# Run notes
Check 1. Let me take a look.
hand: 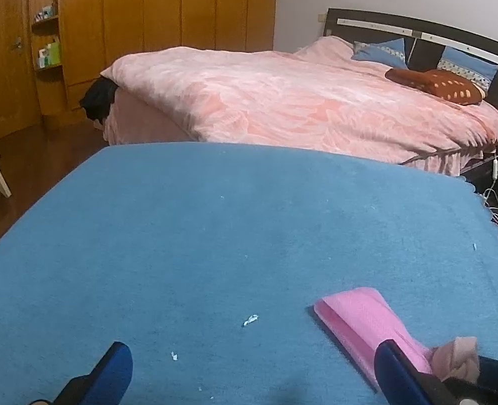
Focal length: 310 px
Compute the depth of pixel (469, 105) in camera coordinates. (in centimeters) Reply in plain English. Roughly 131.2 cm from the viewpoint.
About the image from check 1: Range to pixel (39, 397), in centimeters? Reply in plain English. Around 12.5 cm.
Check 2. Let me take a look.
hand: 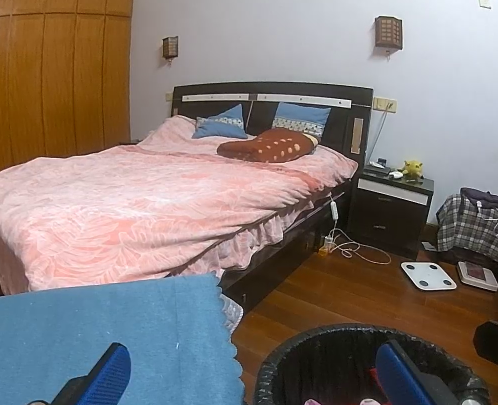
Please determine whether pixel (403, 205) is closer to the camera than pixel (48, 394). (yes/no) No
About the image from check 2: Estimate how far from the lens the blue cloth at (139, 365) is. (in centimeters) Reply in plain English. Maybe 37.2 cm.
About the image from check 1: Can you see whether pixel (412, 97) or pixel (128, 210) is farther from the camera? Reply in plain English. Pixel (412, 97) is deeper.
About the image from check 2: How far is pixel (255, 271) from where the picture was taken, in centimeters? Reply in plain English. About 117.6 cm.
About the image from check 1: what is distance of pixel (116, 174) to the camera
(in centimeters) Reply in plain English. Pixel (116, 174) sits about 36.9 cm away.
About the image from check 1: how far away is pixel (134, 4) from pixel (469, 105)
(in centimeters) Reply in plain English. Close to 277.7 cm.
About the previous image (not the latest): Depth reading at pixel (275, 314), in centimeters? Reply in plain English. Looks like 19.5 cm.
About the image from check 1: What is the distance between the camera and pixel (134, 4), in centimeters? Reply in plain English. Looks like 229.8 cm.
